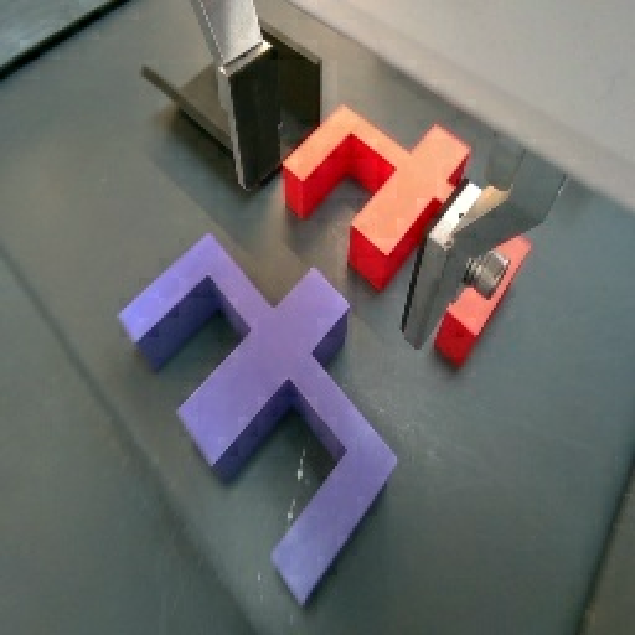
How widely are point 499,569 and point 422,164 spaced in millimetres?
193

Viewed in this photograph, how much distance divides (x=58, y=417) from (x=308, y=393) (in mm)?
139

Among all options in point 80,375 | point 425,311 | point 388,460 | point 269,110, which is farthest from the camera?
point 80,375

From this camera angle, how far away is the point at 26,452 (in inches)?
7.84

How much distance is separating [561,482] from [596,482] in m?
0.019

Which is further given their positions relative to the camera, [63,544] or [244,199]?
[244,199]

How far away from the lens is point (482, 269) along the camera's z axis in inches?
4.41

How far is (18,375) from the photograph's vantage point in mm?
219

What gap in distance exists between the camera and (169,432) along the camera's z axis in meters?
0.228

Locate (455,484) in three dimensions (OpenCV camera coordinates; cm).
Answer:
(8.0, 7.0, 21.4)

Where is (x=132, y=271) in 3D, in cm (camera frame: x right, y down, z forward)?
(-12.7, -2.4, 27.5)

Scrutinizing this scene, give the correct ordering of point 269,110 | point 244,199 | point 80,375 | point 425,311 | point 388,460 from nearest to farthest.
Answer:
point 425,311
point 269,110
point 388,460
point 80,375
point 244,199

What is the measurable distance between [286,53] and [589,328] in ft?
0.869

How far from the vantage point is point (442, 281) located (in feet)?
0.380

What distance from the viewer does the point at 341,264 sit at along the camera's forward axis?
0.903 ft

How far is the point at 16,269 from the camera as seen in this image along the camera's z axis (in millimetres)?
278

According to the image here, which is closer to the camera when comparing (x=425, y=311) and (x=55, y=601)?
(x=425, y=311)

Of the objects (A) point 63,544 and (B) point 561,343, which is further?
(B) point 561,343

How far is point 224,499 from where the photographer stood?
0.212 meters

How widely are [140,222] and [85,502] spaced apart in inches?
6.39

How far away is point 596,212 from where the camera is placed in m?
0.292

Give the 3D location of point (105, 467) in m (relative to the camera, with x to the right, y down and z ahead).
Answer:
(-0.108, 0.060, 0.203)

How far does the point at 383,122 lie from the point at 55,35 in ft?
1.100
